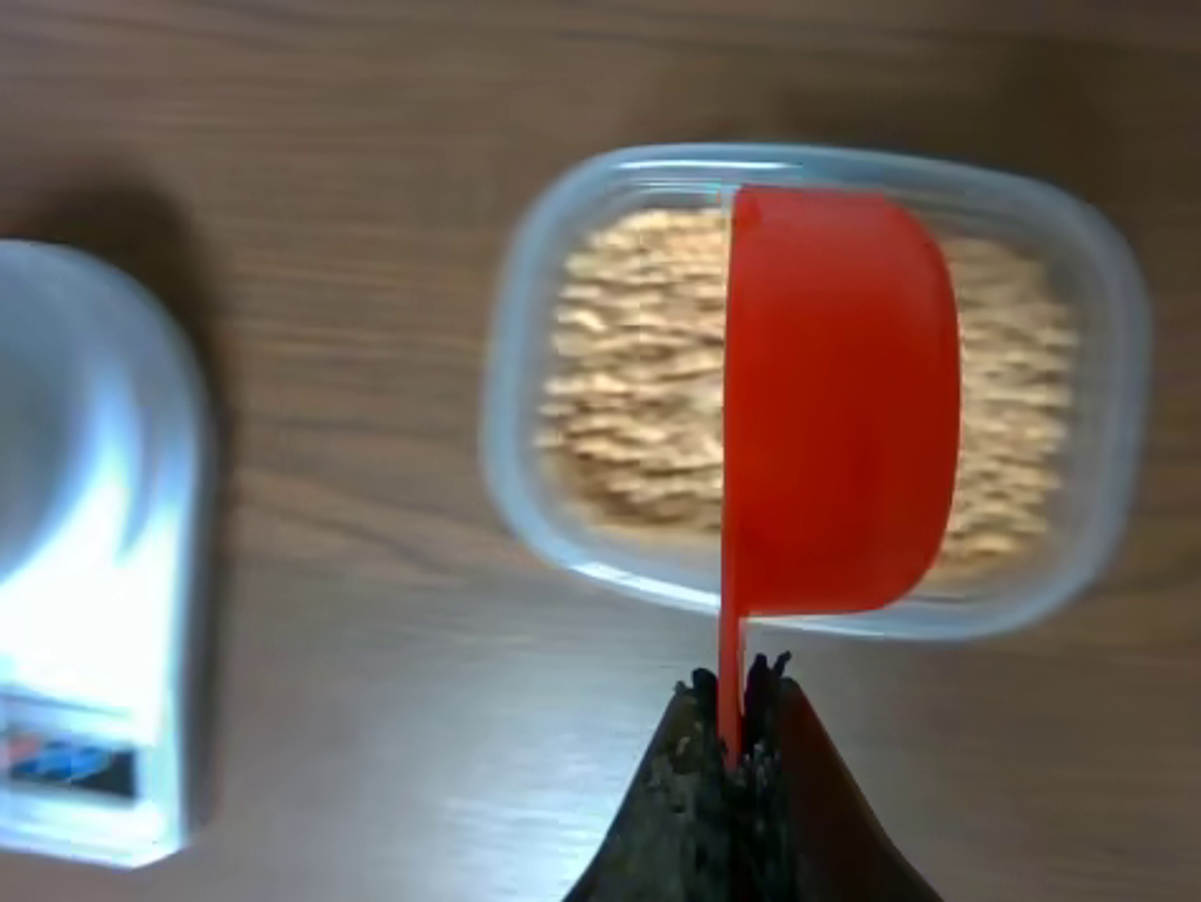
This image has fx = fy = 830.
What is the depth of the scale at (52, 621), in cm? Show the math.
True size ≈ 22.3 cm
Edge pixels: (59, 250), (59, 854)
Apparent size = 854 - 250 = 604 px
Distance = focal length · true size / apparent size = 830 · 22.3 / 604 = 30.6 cm
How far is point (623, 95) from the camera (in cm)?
28.6
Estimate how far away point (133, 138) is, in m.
0.311
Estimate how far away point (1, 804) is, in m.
0.307
